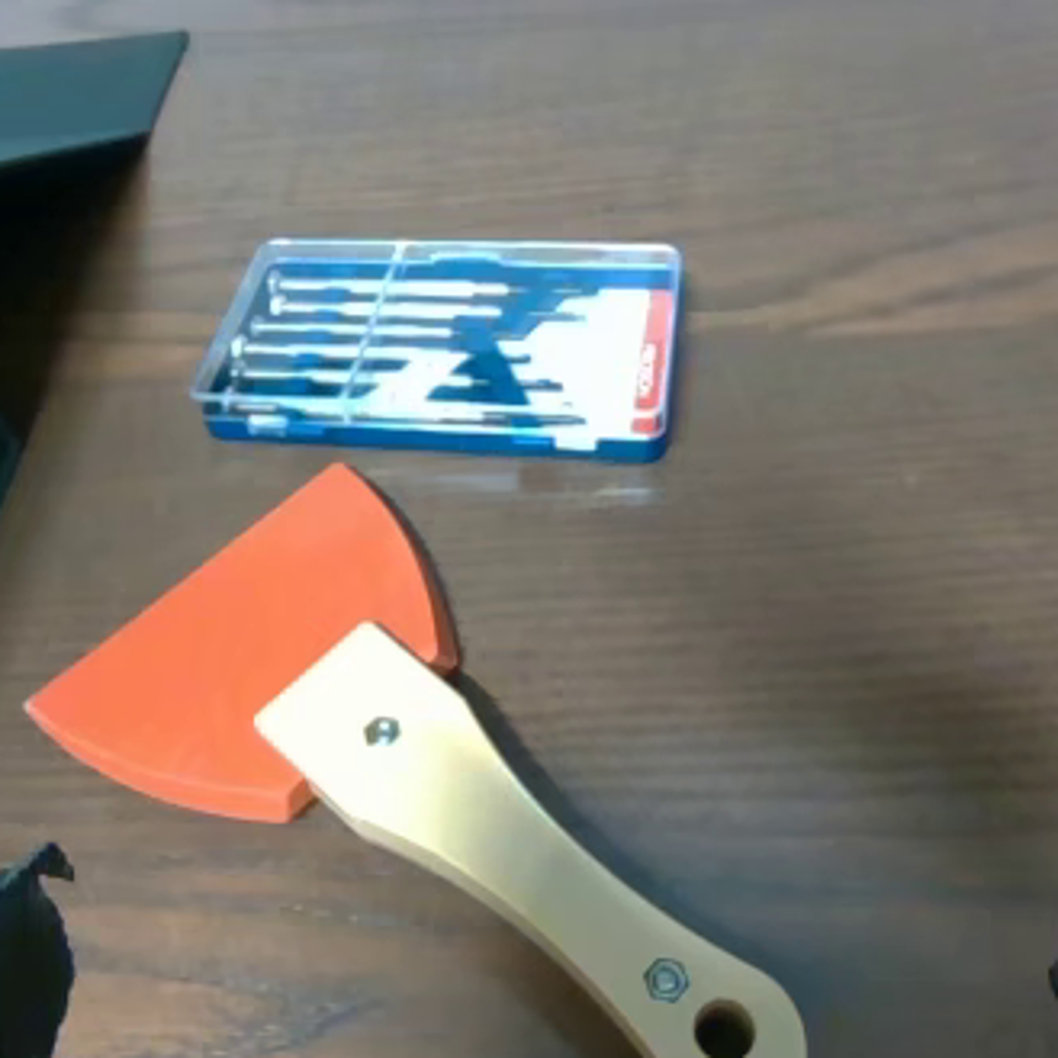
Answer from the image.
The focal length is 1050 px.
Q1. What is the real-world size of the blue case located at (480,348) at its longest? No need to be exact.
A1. 5in

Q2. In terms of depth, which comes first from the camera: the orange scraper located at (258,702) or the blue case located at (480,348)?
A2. The orange scraper

